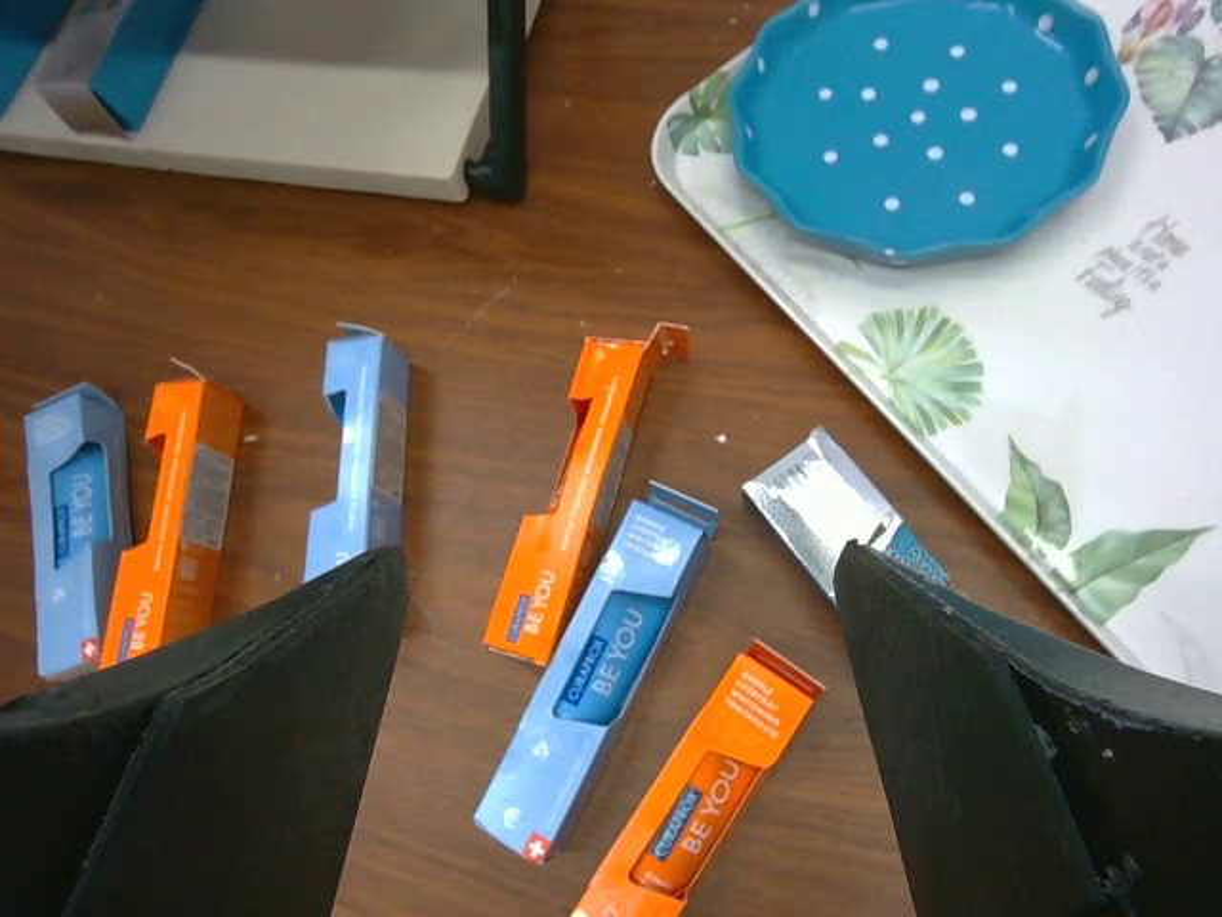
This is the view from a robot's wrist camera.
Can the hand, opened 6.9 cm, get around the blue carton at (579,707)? Yes
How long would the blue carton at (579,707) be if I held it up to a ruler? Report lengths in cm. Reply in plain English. I'd put the blue carton at (579,707) at 17.1 cm.
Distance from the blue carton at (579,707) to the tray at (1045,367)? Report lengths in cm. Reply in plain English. I get 27.2 cm.
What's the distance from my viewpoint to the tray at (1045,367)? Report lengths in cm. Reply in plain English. Its depth is about 35.8 cm.
